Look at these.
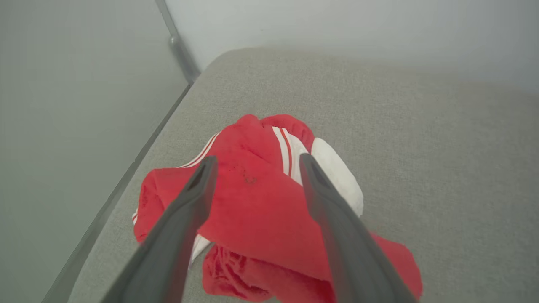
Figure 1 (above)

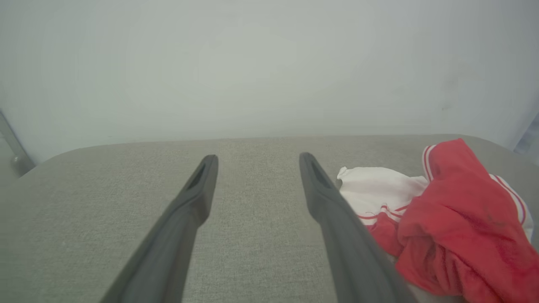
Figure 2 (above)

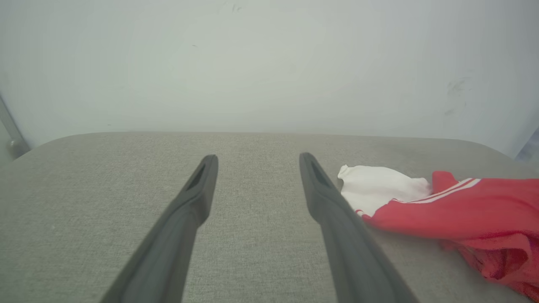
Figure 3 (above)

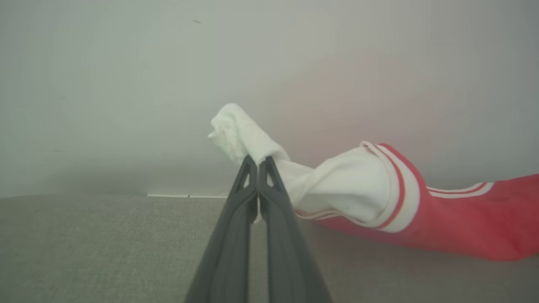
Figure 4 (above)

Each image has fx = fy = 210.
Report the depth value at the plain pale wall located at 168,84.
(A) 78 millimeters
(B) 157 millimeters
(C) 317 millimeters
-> (C) 317 millimeters
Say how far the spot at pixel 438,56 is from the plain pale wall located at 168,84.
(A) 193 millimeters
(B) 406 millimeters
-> (B) 406 millimeters
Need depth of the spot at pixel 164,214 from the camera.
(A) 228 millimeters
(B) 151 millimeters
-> (A) 228 millimeters
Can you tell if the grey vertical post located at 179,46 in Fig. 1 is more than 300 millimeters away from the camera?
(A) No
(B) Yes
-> (B) Yes
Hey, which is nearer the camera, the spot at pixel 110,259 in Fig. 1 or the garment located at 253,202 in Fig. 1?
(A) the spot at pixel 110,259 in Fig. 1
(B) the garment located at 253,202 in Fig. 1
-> (B) the garment located at 253,202 in Fig. 1
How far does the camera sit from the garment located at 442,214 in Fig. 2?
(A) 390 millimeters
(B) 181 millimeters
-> (B) 181 millimeters
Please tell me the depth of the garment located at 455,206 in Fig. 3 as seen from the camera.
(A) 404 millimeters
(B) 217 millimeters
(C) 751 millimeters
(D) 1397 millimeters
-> (B) 217 millimeters
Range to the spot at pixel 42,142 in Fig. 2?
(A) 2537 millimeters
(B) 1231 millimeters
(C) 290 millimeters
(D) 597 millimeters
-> (D) 597 millimeters
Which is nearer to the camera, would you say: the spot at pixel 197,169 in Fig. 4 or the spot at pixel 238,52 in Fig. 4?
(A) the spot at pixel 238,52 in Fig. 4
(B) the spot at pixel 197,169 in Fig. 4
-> (A) the spot at pixel 238,52 in Fig. 4
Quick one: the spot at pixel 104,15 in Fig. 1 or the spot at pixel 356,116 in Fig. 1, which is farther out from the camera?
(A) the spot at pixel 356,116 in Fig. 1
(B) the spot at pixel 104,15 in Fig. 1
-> (B) the spot at pixel 104,15 in Fig. 1
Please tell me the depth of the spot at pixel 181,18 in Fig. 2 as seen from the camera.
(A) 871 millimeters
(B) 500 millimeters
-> (B) 500 millimeters
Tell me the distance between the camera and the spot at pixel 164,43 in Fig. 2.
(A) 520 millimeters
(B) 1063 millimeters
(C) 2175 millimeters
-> (A) 520 millimeters
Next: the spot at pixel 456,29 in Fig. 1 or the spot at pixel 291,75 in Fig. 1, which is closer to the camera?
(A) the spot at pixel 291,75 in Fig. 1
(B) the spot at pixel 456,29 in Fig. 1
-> (A) the spot at pixel 291,75 in Fig. 1
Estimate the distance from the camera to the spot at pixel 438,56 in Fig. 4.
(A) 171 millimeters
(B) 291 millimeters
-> (B) 291 millimeters
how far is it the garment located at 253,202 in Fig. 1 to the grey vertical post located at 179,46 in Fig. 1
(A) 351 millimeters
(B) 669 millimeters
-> (B) 669 millimeters
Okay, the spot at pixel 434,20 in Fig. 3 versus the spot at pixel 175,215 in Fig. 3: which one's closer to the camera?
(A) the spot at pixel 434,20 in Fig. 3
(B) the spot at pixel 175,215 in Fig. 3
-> (B) the spot at pixel 175,215 in Fig. 3
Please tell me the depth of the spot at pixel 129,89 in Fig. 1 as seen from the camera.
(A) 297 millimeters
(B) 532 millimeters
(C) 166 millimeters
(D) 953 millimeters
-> (B) 532 millimeters
